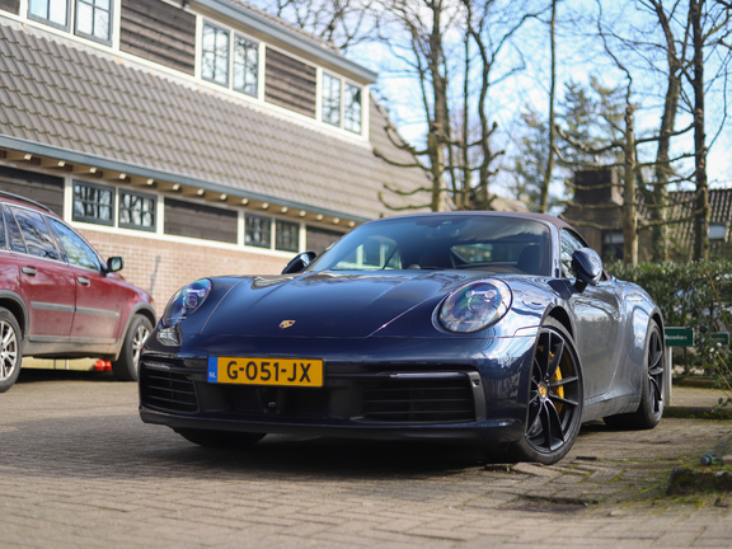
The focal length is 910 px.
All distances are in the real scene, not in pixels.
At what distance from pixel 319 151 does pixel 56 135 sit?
8.04m

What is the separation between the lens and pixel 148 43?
55.0 ft

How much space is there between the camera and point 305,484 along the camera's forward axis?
156 inches

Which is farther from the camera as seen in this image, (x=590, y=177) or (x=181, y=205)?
(x=590, y=177)

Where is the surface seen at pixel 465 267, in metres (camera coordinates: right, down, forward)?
(0.57, -0.04, 5.18)

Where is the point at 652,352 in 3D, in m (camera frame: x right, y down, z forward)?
(2.12, 0.58, 6.69)

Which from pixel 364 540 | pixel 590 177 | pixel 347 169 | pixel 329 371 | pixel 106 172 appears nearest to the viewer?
pixel 364 540

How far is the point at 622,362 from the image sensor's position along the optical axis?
574 centimetres

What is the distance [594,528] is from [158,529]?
151 centimetres

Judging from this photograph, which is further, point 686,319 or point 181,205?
point 181,205

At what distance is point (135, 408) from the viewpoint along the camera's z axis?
24.0 feet

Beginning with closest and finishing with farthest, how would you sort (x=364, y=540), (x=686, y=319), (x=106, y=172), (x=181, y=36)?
(x=364, y=540) → (x=686, y=319) → (x=106, y=172) → (x=181, y=36)

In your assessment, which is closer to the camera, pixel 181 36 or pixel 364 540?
pixel 364 540

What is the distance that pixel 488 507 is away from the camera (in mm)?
3549

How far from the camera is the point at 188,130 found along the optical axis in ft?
54.3

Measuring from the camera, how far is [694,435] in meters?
5.91

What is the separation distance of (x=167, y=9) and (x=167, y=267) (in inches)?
198

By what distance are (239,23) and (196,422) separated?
15938 millimetres

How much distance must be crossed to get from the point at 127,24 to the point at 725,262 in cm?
1104

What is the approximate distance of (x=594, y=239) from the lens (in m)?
45.1

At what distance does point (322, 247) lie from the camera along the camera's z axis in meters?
20.9

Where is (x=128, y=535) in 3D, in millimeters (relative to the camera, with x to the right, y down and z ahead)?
(-783, 863, 3001)

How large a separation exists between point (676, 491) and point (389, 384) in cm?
128
